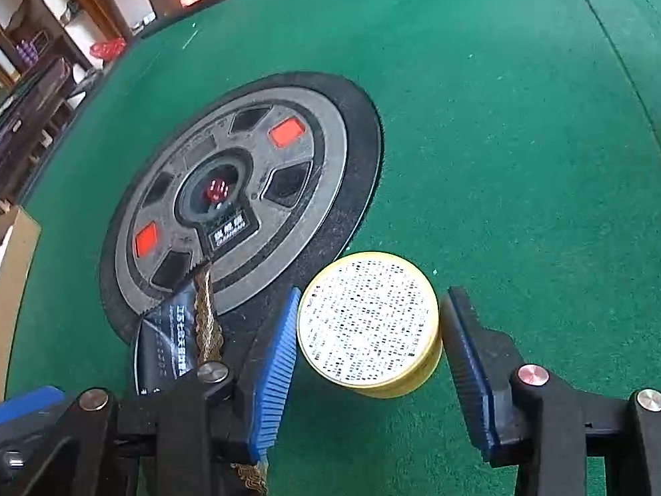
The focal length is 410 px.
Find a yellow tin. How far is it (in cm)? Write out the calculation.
Position in the image: (370, 342)
Opposite edges: (296, 332), (440, 319)
Span in the image = √((440 − 296)² + (332 − 319)²) = 145 px
Actual span ≈ 3.5 cm
Depth = focal length × actual span / span in the image = 410 × 3.5 / 145 = 9.9 cm
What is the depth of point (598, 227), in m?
0.154
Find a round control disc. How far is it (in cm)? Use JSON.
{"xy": [241, 189], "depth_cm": 24.9}
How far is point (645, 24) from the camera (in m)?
0.216
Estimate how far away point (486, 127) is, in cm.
21.1
